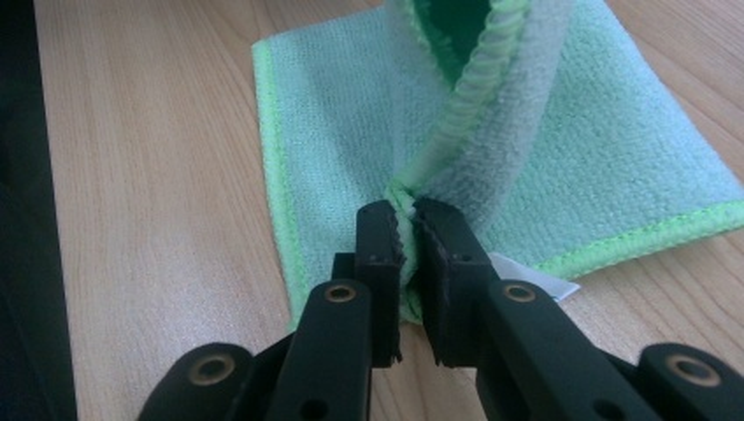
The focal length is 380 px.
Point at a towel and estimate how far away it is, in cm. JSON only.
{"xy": [581, 174], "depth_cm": 9.7}
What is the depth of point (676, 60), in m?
0.140
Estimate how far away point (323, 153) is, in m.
0.128
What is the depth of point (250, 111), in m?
0.157
